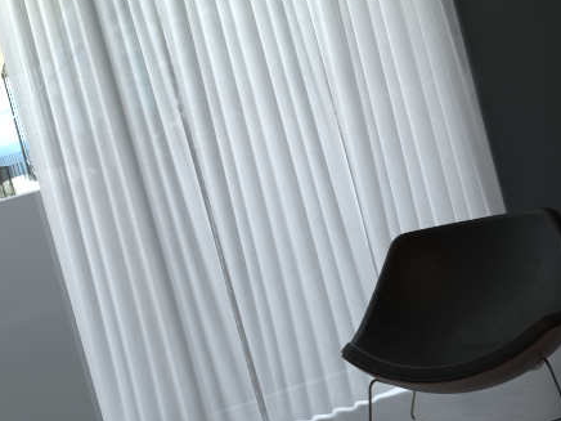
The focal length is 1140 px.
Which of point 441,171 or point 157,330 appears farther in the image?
point 441,171

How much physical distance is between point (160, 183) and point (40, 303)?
0.66 m

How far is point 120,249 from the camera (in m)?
4.30

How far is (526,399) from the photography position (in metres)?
4.20

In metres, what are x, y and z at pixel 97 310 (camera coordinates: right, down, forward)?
(-0.69, 0.38, 4.26)

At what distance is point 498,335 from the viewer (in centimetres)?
390

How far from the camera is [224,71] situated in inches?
174

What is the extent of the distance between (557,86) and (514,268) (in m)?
0.70

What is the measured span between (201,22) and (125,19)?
0.32m

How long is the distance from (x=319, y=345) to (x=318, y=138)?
32.9 inches

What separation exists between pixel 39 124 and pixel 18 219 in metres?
0.38

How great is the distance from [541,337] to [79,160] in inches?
73.4

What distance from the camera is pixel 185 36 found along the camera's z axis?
14.3 ft

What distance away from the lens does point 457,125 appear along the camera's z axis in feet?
15.5

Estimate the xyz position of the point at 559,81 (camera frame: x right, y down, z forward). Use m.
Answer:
(1.00, -0.47, 4.20)

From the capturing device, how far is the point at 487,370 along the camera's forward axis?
343 cm

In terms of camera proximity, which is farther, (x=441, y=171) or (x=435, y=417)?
(x=441, y=171)

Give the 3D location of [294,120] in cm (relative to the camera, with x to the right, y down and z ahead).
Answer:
(5, -36, 452)

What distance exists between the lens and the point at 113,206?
434cm

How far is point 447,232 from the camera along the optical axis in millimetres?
4152
